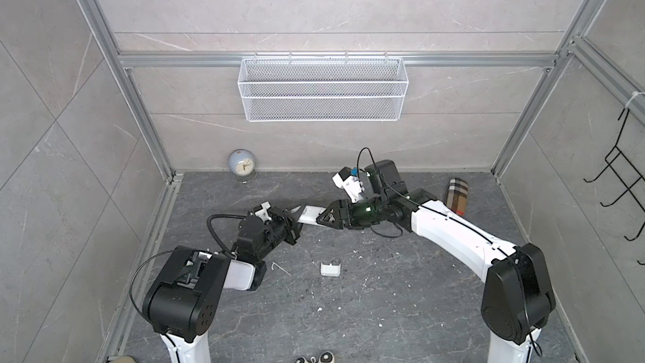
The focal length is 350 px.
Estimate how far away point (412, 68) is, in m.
0.978
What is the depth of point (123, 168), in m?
0.999
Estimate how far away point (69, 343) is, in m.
0.791
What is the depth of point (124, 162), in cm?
101.4
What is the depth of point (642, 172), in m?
0.729
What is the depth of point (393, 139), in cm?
116.4
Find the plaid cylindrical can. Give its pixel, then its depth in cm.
(458, 187), 114.2 cm
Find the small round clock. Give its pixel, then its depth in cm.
(241, 162), 116.1 cm
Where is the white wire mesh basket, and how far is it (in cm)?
(272, 93), 90.0 cm
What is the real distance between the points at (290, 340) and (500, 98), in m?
0.928
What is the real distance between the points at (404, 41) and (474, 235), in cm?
59.3
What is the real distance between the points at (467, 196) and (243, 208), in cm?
73.6
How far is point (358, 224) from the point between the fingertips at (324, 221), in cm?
10.2
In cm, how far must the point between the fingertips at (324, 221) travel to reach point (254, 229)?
18.8
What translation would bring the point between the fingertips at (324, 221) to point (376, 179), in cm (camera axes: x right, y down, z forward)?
10.8, -9.7, -13.1
